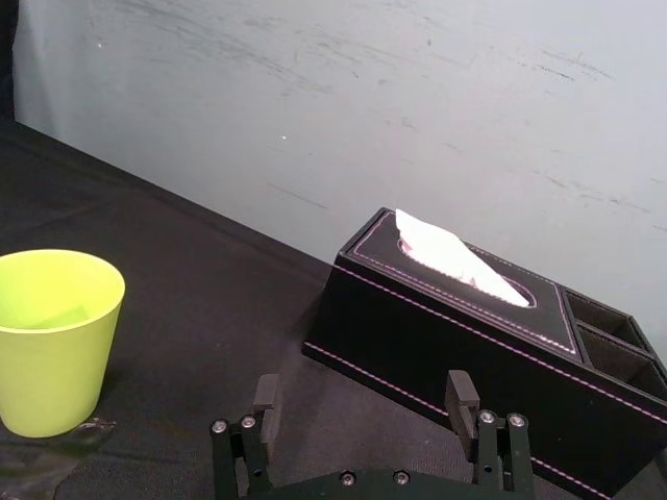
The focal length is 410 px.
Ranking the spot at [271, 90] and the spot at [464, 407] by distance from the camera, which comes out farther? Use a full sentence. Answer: Between the spot at [271, 90] and the spot at [464, 407], the object deeper in the scene is the spot at [271, 90].
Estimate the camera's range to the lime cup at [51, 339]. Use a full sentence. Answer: The distance between the camera and the lime cup at [51, 339] comes out to 170 mm.
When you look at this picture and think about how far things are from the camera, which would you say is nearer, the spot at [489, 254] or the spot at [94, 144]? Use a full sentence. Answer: Between the spot at [489, 254] and the spot at [94, 144], the lens is nearest to the spot at [489, 254].
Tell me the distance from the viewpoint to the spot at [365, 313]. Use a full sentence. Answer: From where the picture was taken, the spot at [365, 313] is about 290 mm away.
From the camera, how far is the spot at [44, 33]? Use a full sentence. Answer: From the look of it, the spot at [44, 33] is 776 mm from the camera.
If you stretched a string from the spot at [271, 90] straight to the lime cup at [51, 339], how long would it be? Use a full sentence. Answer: A straight line from the spot at [271, 90] to the lime cup at [51, 339] would be 589 mm long.
